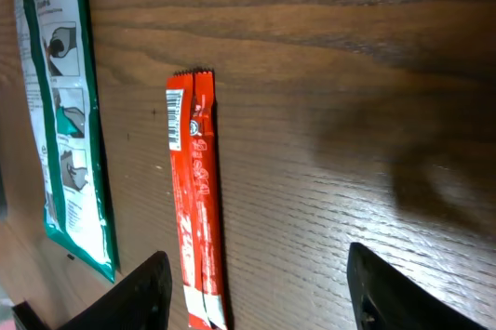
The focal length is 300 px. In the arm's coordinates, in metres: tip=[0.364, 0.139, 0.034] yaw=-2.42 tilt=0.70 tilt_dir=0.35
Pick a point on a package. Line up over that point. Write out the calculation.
Package: pixel (191, 85)
Going straight down, the gripper lands at: (317, 227)
Offset right in the picture ≈ -0.070 m
Offset up in the picture ≈ 0.061 m
Picture right, in the arm's axes = (cos(yaw), sin(yaw)) = (cos(-2.42), sin(-2.42)) = (-0.751, -0.661)
Picture up, in the arm's axes = (-sin(yaw), cos(yaw)) = (0.661, -0.751)
Move = offset right · picture right + offset up · picture up = -0.070 · (-0.751, -0.661) + 0.061 · (0.661, -0.751) = (0.093, 0.000) m
Target = tip + move = (0.364, 0.139) + (0.093, 0.000) = (0.457, 0.139) m
Length of the move = √(0.093² + 0.000²) = 0.093 m
Lined up already (within 0.02 m)? 0.093 ≥ 0.02, so no
